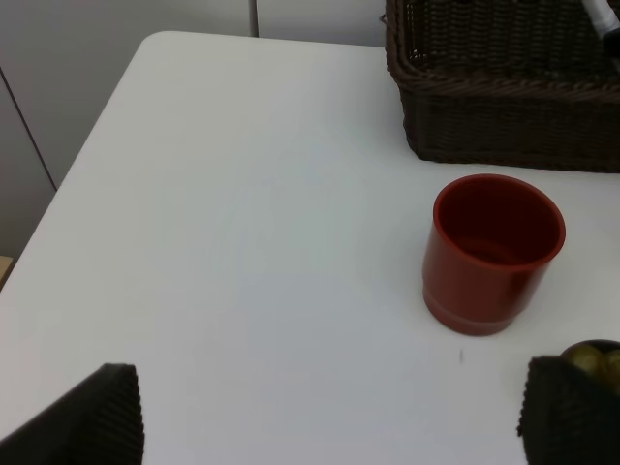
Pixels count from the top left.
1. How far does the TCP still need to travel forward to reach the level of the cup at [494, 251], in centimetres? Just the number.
29.2
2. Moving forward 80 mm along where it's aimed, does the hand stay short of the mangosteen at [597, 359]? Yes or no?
Yes
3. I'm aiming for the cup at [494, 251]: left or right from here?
right
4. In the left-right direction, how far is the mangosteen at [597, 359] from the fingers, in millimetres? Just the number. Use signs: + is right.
+161
